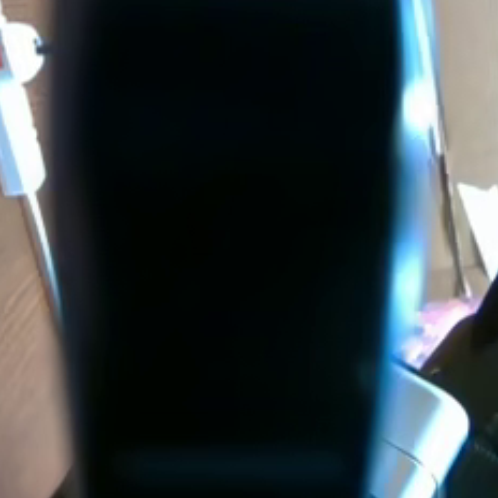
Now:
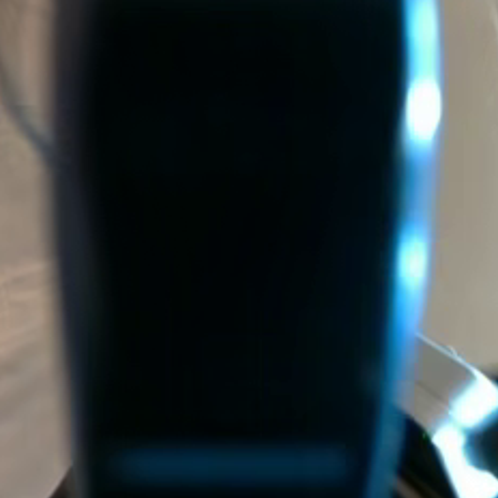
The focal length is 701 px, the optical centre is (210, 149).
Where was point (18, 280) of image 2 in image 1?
out of view
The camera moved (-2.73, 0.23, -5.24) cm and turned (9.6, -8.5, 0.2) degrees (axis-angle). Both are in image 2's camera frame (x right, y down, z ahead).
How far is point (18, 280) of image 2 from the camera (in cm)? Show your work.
In image 1: out of view, so can't triangulate
Depth by eye ≈ 49.1 cm
